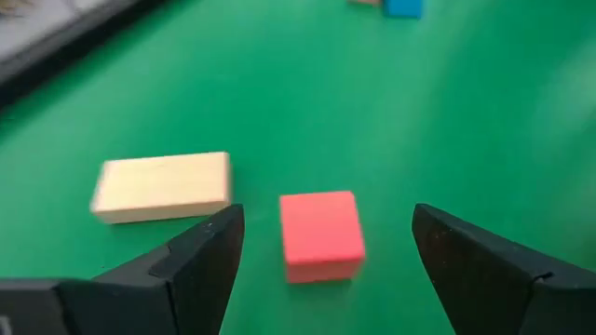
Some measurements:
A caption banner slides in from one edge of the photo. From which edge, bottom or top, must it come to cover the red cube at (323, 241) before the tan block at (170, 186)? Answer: bottom
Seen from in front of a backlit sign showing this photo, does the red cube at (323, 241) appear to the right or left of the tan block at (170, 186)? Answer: right
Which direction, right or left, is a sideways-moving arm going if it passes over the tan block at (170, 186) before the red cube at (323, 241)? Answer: right
